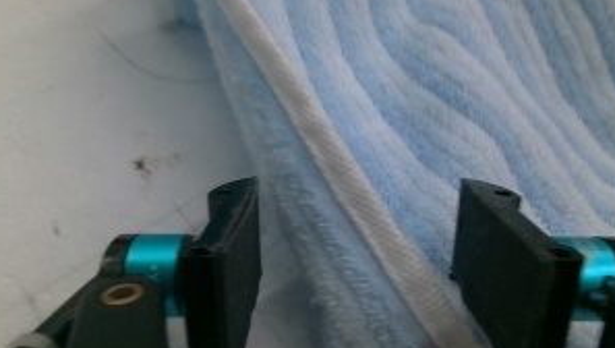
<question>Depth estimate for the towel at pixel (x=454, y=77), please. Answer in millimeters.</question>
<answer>151</answer>
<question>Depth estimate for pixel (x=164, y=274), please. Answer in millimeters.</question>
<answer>72</answer>
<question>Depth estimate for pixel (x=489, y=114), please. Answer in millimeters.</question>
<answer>144</answer>
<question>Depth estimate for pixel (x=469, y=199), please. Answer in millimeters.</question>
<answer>91</answer>
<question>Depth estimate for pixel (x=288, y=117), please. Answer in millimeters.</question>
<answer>92</answer>
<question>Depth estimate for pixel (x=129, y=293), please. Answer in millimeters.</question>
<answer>66</answer>
